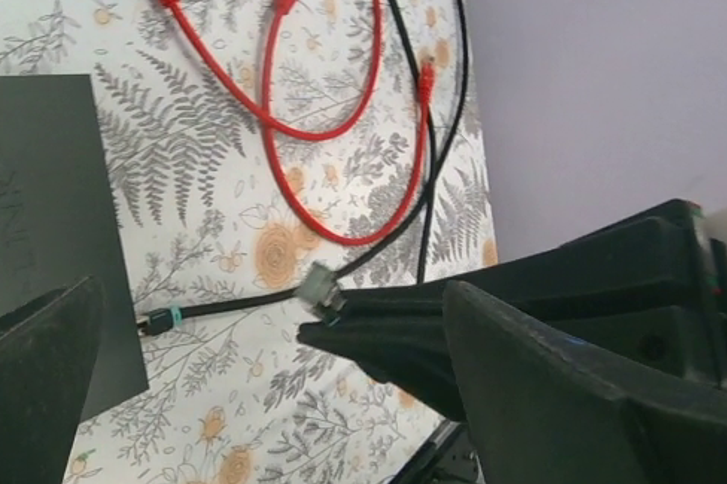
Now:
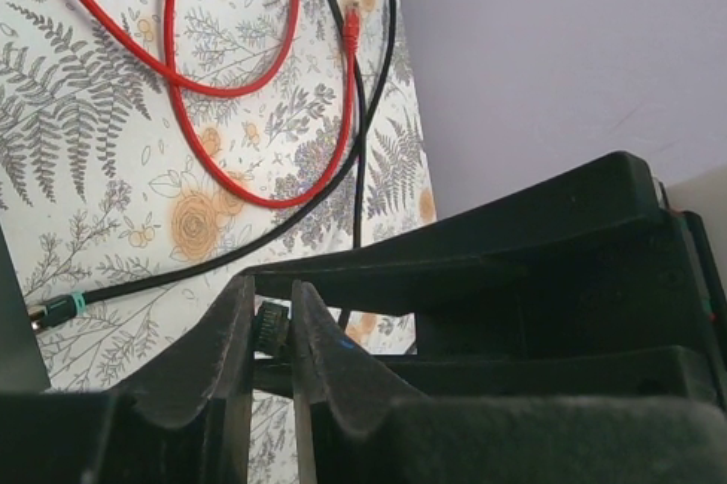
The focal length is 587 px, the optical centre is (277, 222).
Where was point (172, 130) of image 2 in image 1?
[262, 167]
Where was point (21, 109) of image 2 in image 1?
[140, 141]
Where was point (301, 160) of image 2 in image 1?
[374, 202]
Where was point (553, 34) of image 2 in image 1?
[624, 96]
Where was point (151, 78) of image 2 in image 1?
[248, 120]
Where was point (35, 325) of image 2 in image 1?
[140, 332]
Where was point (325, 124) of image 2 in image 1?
[397, 170]
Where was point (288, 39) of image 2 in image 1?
[368, 90]
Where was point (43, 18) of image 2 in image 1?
[164, 64]
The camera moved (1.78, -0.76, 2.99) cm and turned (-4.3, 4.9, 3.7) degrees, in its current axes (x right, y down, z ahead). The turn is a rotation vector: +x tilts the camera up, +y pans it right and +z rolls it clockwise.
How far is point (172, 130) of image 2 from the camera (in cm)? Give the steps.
Match in image 1: (262, 167)
Lens distortion: small
Corrected for the turn = (262, 167) rotated by (4.3, -4.9, -3.7) degrees = (206, 124)
Shift in x = 206 - 172 = 34 px
Pixels from centre = 206 - 277 = -71 px
Depth = (focal length · move right - pixels from centre · move ahead) / shift = (587 · 1.78 - (-71) · 2.99) / 34 = (1044.86 - (-212.29)) / 34 = 1257.15 / 34 = 37.0 cm
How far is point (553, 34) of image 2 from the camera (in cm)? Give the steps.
Match in image 1: (624, 96)
Lens distortion: small
Corrected for the turn = (624, 96) rotated by (4.3, -4.9, -3.7) degrees = (556, 36)
Shift in x = 556 - 553 = 3 px, too small to triangulate
Depth by eye ≈ 59.2 cm
